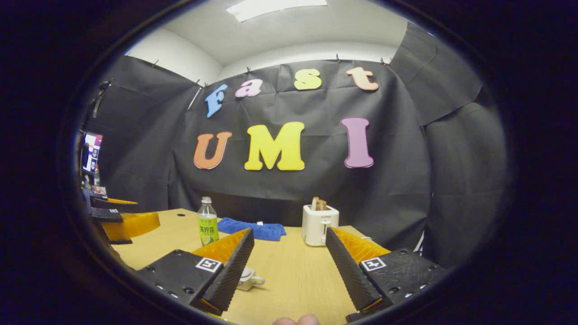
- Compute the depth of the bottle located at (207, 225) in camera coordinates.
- 31.6 centimeters.
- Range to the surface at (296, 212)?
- 72.5 centimeters.
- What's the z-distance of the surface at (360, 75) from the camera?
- 78.1 centimeters.
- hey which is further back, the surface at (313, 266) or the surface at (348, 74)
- The surface at (348, 74).
